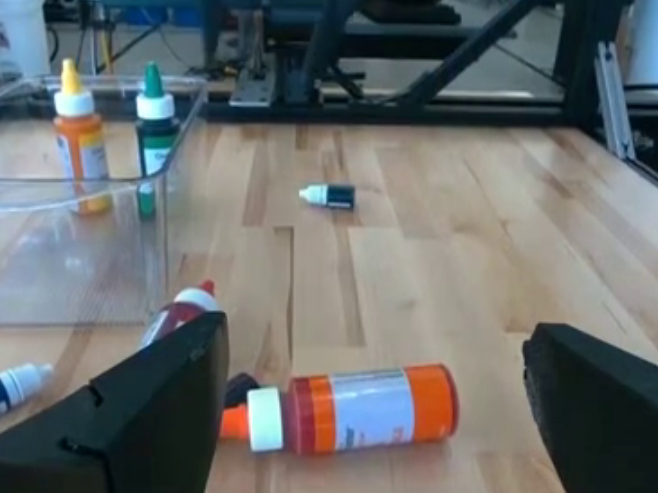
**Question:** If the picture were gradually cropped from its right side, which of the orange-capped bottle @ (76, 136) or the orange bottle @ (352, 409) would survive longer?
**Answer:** The orange-capped bottle.

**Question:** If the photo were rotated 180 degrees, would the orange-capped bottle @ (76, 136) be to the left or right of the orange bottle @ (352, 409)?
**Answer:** Right.

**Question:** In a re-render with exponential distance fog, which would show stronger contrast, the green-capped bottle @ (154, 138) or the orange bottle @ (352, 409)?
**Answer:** The orange bottle.

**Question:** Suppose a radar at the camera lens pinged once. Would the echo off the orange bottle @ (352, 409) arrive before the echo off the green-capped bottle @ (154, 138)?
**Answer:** Yes.

